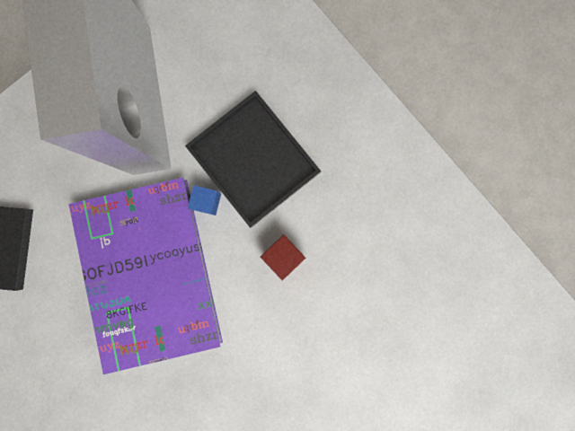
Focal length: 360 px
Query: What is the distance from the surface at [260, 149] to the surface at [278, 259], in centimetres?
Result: 11.9 cm
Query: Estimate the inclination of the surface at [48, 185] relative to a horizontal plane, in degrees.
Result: 0°
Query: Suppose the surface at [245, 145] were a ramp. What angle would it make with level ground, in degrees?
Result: 0°
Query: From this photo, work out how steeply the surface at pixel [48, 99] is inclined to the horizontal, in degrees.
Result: 0°
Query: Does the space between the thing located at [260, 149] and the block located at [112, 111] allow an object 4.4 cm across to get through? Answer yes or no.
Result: No
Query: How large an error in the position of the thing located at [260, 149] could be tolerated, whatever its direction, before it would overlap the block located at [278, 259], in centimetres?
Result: 2.6 cm
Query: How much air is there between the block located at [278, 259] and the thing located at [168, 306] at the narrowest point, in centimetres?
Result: 5.9 cm
